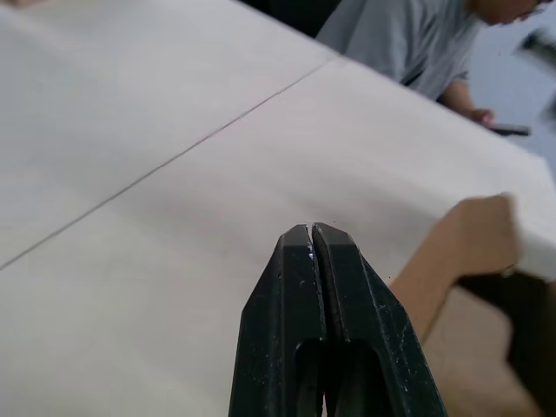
Answer this for the image: point <289, 286> closer to the camera than point <323, 65>?
A. No B. Yes
B

Is the separation between point <303, 314> and the camera under 41 millimeters?
A. Yes B. No
B

Depth to point <442, 29>, please.
A. 832 millimeters B. 405 millimeters
A

which one closer to camera, point <307, 239> or point <360, 313>?
A. point <307, 239> B. point <360, 313>
B

Depth of point <194, 143> from the viewer?
A. 256 millimeters B. 359 millimeters
A

